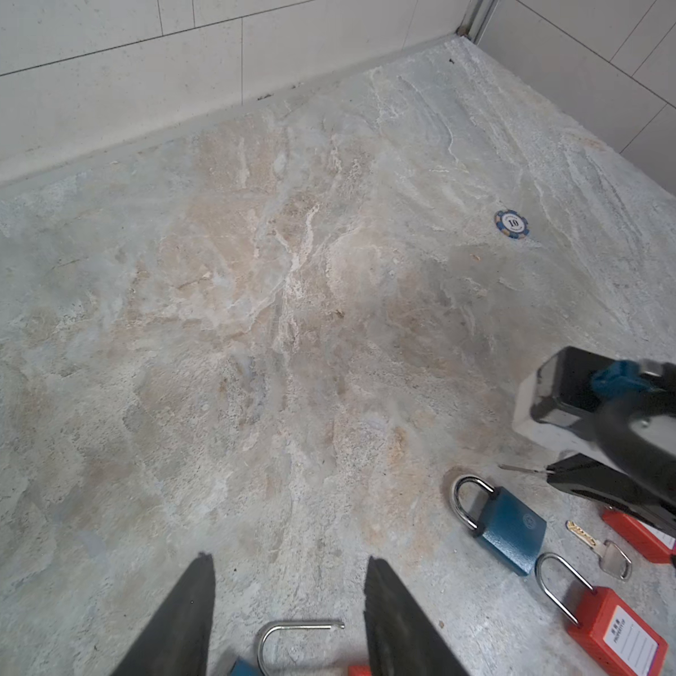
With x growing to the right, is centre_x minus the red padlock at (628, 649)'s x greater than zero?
no
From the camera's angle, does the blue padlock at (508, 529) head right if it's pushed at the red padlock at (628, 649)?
yes
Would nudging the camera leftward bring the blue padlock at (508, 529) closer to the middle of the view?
no
